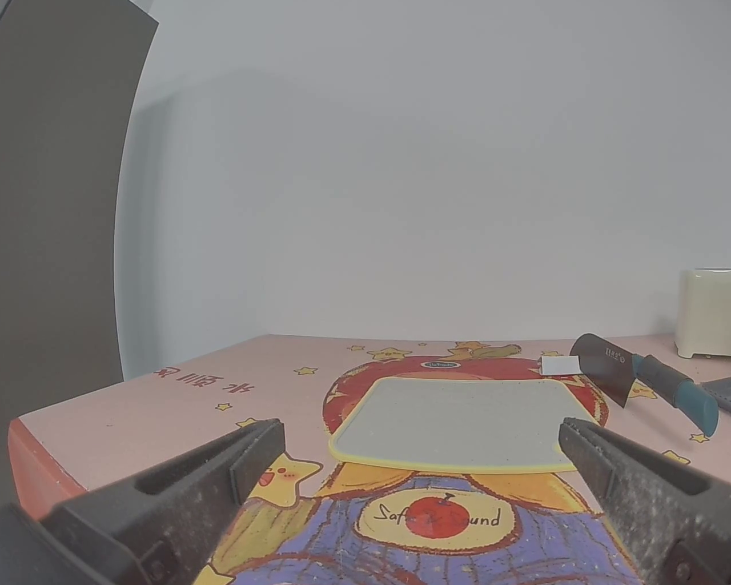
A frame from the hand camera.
Query: How far does pixel (297,349) lie from the point of view of this shot in meters? Leave out the unit.
Result: 0.552
Query: what's the real distance pixel (658,323) to pixel (357,247)
[meters] Leave out the unit.
Result: 0.694
Query: Depth to pixel (187,141), please. [meters] Leave out the unit.
Result: 0.691
Query: How far does pixel (658,323) lie from the point of view of this shot in meters? Leave out the unit.
Result: 0.478
Query: how far away is pixel (549,338) from the camera in this shot
[meters] Leave out the unit.
Result: 0.544
Query: Determine whether pixel (357,247) is located at a distance greater than 0.31 m from the camera.
Result: Yes
